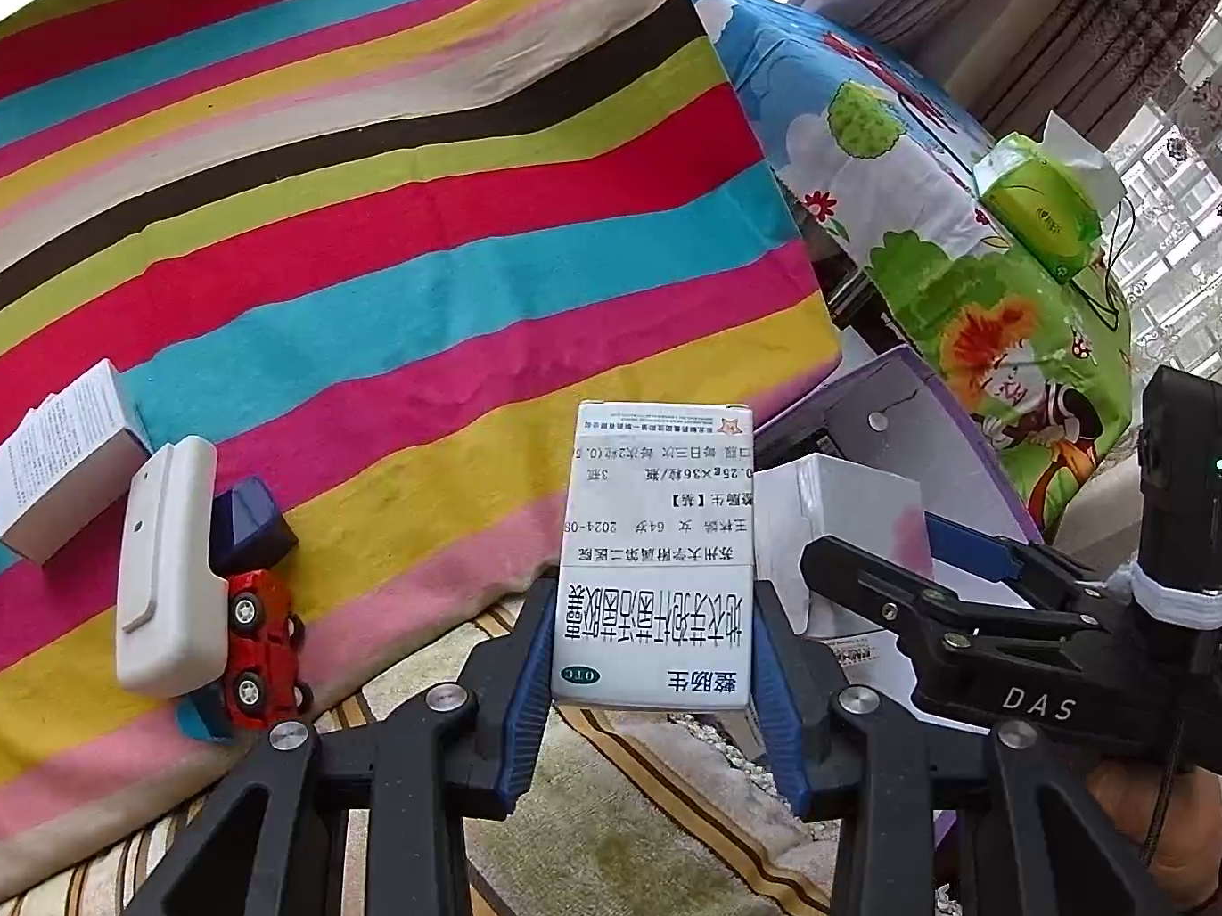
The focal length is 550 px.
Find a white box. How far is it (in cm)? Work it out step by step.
Position in the image: (656, 555)
Opposite edges: (562, 553), (752, 559)
Span in the image = √((752 - 562)² + (559 - 553)²) = 190 px
True span ≈ 3.9 cm
Depth = focal length × true span / span in the image = 550 × 3.9 / 190 = 11.3 cm
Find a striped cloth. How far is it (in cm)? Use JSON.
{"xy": [373, 189], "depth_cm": 27.9}
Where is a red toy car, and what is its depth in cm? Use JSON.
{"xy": [259, 683], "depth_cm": 12.5}
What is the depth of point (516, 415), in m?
0.243
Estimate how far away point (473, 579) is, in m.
0.203
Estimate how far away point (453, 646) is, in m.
0.181
